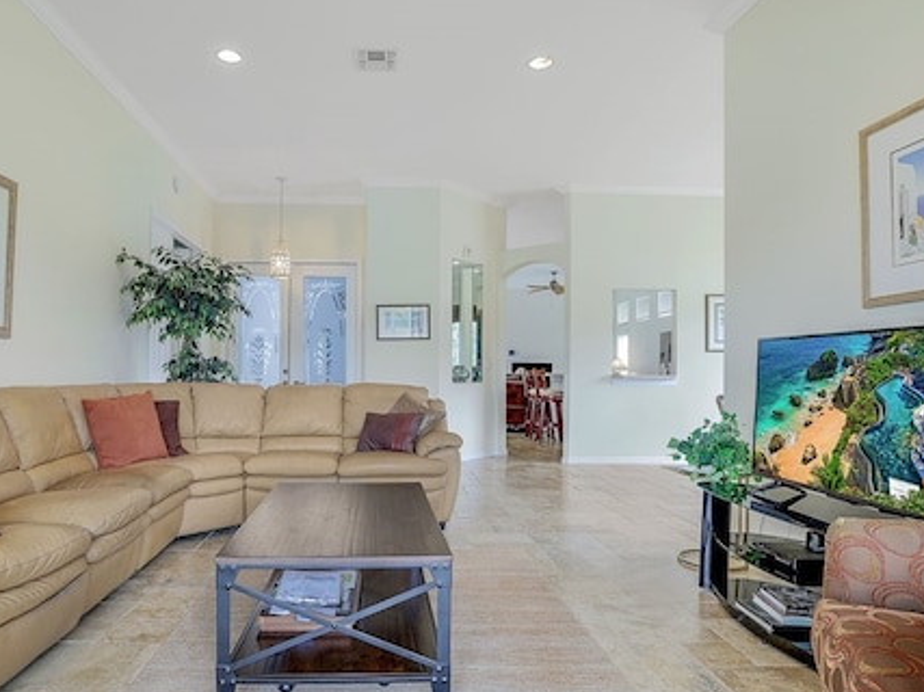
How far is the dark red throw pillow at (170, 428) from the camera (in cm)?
387.7
